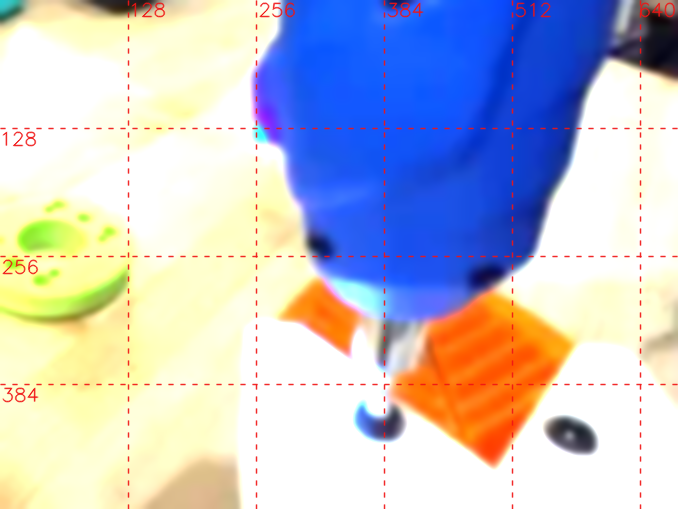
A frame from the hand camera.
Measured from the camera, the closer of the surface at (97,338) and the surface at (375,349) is the surface at (375,349).
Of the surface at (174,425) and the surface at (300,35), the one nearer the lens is the surface at (300,35).
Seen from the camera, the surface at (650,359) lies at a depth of 48.1 cm.
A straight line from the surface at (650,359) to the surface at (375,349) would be 40.9 cm long.
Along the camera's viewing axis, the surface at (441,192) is 10.0 cm out.
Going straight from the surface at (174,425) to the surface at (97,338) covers 6.6 cm.
